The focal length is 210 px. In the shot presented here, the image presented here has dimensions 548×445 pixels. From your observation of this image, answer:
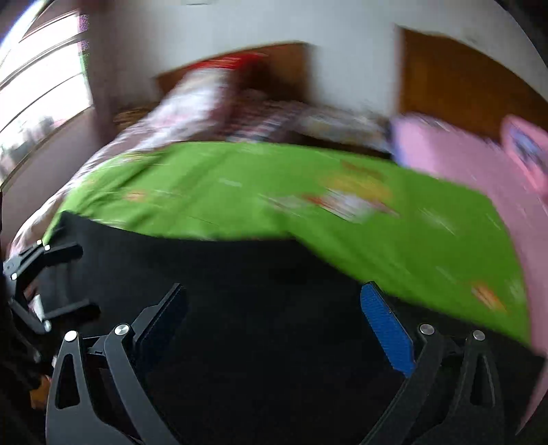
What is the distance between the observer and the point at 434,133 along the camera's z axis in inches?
27.06

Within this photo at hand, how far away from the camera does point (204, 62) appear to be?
1.197 m

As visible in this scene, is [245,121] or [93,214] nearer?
[93,214]

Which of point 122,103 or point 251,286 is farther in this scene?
point 122,103

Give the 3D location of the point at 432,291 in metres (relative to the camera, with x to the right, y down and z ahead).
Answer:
(0.175, 0.070, 0.179)

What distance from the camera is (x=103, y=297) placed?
208 mm

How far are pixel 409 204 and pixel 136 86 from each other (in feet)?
8.522

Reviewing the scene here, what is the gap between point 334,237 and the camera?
25.0 centimetres

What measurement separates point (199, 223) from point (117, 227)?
179 mm

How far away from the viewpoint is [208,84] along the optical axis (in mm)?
1004

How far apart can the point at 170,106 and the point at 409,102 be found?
151.6 cm

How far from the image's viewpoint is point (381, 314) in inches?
3.34

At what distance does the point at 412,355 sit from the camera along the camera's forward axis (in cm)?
5.3

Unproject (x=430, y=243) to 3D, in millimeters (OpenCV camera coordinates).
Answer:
(204, 21, 224)

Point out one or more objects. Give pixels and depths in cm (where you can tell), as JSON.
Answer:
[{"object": "bright window", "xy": [41, 92]}, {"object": "brown door", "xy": [462, 79]}, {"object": "green sheet", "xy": [240, 192], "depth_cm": 32.9}]

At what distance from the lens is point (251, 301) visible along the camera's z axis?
7.66 inches

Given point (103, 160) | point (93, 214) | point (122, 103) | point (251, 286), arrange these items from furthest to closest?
point (122, 103) → point (103, 160) → point (93, 214) → point (251, 286)

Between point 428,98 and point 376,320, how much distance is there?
133.6cm
